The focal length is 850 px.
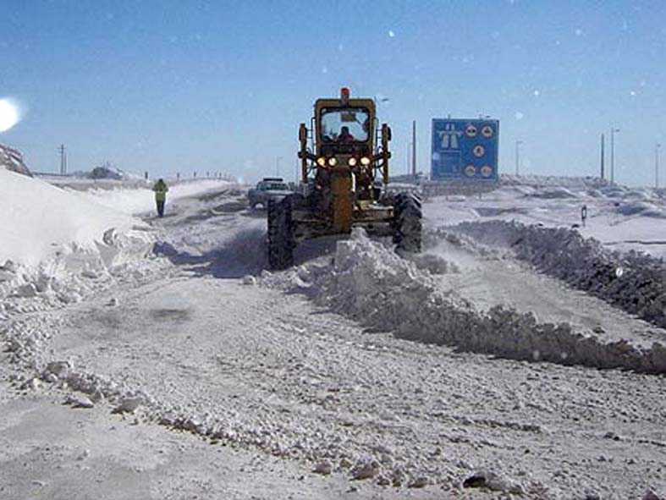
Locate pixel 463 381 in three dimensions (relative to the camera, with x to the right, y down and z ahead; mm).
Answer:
(1128, 1143, 7395)

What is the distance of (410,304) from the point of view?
32.9ft

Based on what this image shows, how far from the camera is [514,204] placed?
130 feet

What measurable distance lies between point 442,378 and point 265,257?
10076 millimetres

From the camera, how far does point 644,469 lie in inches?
209

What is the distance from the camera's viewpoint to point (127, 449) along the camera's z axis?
18.6 feet

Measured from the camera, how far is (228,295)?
1241cm

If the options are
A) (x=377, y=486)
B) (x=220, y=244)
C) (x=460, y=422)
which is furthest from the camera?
(x=220, y=244)

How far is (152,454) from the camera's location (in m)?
5.59

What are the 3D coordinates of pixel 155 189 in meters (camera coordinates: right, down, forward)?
(-7.33, -2.51, 35.22)

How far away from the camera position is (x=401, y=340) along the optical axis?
9.17 meters

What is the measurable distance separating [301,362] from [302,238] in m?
7.78

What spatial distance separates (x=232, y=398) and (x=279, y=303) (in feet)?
15.9

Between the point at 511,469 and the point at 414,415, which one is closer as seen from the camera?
the point at 511,469

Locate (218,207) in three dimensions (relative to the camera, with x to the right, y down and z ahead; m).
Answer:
(-5.38, -1.99, 40.22)

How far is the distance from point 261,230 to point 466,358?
11950 millimetres

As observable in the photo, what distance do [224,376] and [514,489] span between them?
338 centimetres

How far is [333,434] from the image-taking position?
5.93m

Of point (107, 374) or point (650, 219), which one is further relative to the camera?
point (650, 219)

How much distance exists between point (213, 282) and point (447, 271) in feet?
12.8

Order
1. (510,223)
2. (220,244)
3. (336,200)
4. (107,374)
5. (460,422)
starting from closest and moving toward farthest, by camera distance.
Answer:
(460,422)
(107,374)
(336,200)
(220,244)
(510,223)

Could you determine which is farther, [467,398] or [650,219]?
[650,219]

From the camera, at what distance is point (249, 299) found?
1204cm
